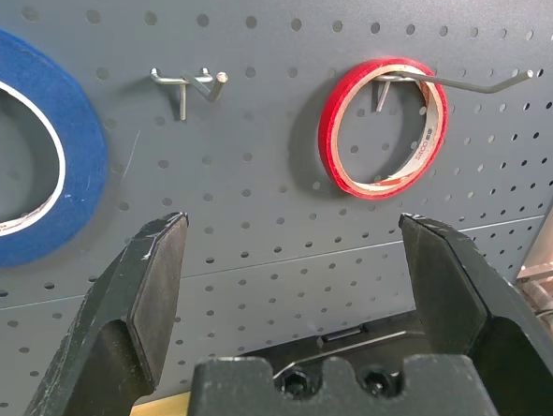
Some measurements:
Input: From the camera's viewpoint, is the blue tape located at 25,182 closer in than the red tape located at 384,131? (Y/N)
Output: Y.
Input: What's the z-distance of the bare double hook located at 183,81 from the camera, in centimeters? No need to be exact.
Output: Around 19 cm.
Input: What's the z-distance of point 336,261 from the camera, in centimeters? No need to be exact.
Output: Around 29 cm.
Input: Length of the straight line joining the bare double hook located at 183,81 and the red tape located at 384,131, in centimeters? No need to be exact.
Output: Around 14 cm.
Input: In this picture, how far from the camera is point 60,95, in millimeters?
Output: Around 166 mm.
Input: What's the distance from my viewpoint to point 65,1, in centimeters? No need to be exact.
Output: Around 16 cm.
